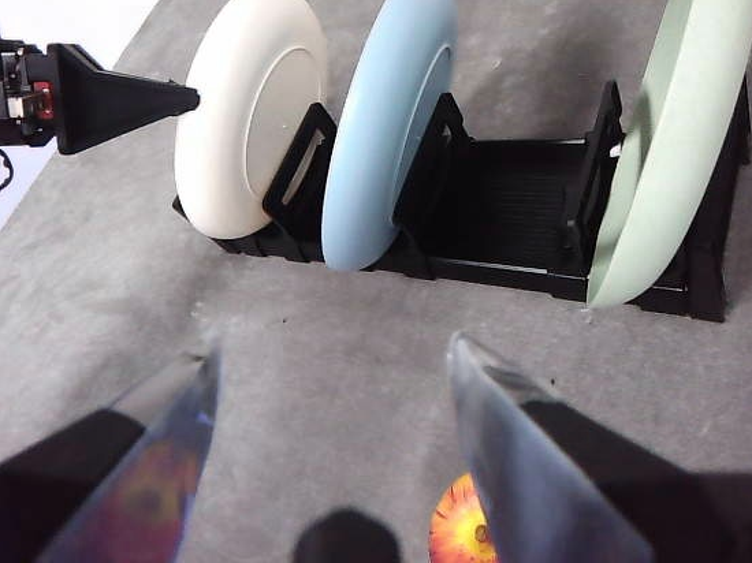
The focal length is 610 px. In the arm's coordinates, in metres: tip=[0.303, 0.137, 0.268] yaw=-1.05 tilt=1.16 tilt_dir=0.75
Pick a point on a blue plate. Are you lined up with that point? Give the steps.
Blue plate: pixel (401, 78)
Spot straight below the gripper: below the picture
Offset right in the picture: about -0.001 m
Offset up in the picture: about 0.202 m
Picture right, in the arm's axes = (cos(yaw), sin(yaw)) = (cos(-1.05), sin(-1.05)) = (0.498, -0.867)
Picture up, in the arm's axes = (-sin(yaw), cos(yaw)) = (0.867, 0.498)
Move = offset right * picture right + offset up * picture up = -0.001 * (0.498, -0.867) + 0.202 * (0.867, 0.498) = (0.175, 0.101) m
Goal = tip + move = (0.303, 0.137) + (0.175, 0.101) = (0.478, 0.238) m
Distance to move = sqrt(0.175^2 + 0.101^2) = 0.202 m
Lined up (within 0.02 m)? 0.202 >= 0.02, so no
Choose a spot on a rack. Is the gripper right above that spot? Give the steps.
Rack: pixel (505, 213)
Spot straight below the gripper: below the picture
Offset right in the picture: about 0.017 m
Offset up in the picture: about 0.236 m
Picture right, in the arm's axes = (cos(yaw), sin(yaw)) = (cos(-1.05), sin(-1.05)) = (0.498, -0.867)
Picture up, in the arm's axes = (-sin(yaw), cos(yaw)) = (0.867, 0.498)
Move = offset right * picture right + offset up * picture up = 0.017 * (0.498, -0.867) + 0.236 * (0.867, 0.498) = (0.213, 0.103) m
Goal = tip + move = (0.303, 0.137) + (0.213, 0.103) = (0.516, 0.240) m
Distance to move = sqrt(0.213^2 + 0.103^2) = 0.237 m
Lined up (within 0.02 m)? 0.237 >= 0.02, so no
